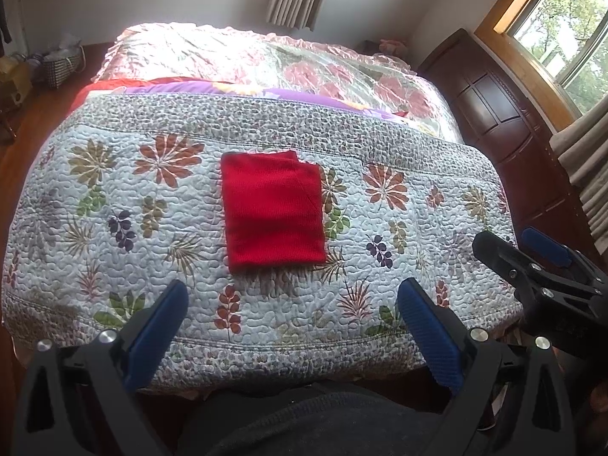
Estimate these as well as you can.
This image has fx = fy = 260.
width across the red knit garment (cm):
22.2
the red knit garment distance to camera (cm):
58.9
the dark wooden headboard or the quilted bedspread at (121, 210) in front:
quilted bedspread
